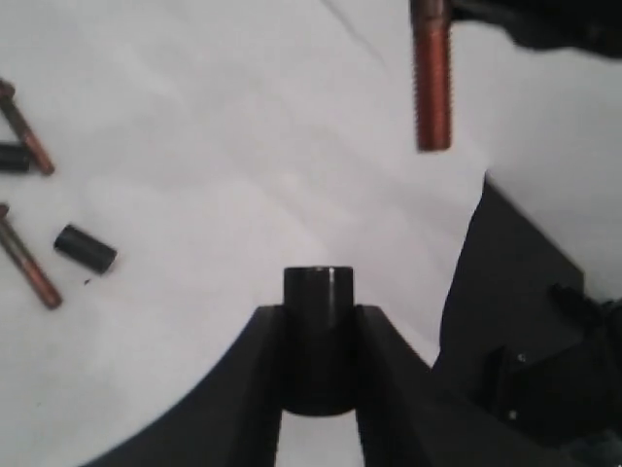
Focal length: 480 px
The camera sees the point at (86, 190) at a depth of 30.9 cm.
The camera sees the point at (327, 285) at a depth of 10.8 cm.
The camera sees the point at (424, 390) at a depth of 7.8 cm.
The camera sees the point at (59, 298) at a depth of 26.7 cm.
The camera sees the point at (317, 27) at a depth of 51.1 cm.
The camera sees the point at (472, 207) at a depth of 49.4 cm.
